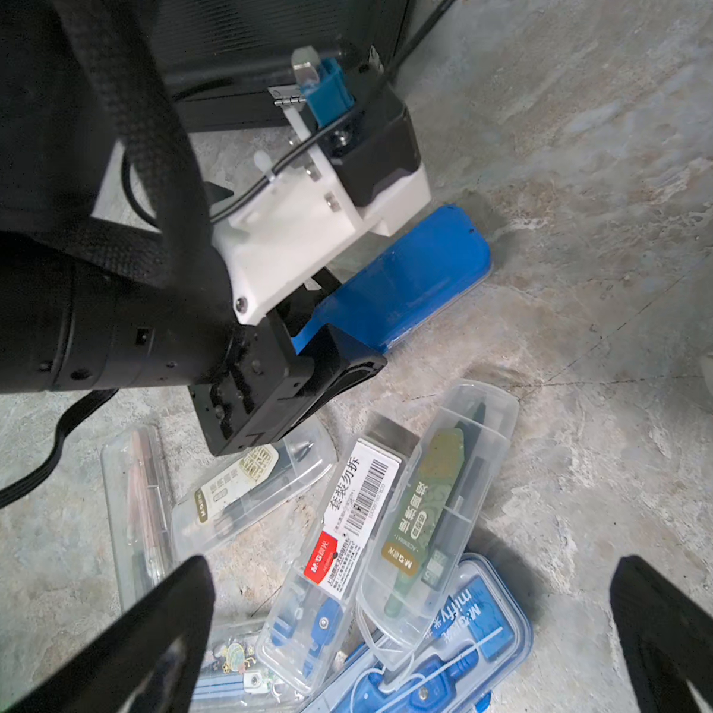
With respect to the gripper, is the blue case located at 480,640 located on the left or on the right?
=> Right.
Which way should the end effector shift to line up with the barcode label located at 361,488, left or right?
=> Left.
How far do you have to raise or lower the gripper, in its own frame, to point straight at the blue case located at 480,640?
=> Down: 11.5 cm.
